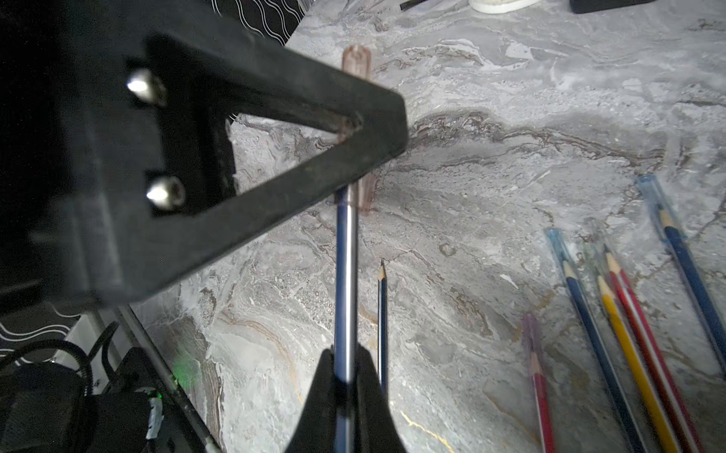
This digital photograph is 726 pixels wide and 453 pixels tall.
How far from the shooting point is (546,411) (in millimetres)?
158

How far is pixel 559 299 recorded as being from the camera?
0.179 m

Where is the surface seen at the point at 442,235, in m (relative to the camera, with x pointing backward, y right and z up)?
(-0.232, 0.083, -0.012)

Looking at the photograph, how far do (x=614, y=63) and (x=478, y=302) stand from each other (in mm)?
241

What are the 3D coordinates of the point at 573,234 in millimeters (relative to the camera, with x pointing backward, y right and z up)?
(-190, 167, -9)

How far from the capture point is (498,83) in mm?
275

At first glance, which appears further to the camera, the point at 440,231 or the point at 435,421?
the point at 440,231

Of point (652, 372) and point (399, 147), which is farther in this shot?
point (652, 372)

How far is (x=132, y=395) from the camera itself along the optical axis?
0.891 ft

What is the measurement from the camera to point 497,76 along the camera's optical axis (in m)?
0.280

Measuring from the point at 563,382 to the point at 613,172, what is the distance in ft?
0.498

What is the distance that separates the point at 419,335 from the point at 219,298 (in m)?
0.250

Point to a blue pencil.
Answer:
(345, 274)

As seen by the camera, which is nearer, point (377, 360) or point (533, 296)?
point (533, 296)

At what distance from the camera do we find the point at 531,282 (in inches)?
7.46

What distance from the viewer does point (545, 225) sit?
0.201 m

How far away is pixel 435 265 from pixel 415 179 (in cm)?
9.2

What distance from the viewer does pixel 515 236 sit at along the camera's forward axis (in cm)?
20.7
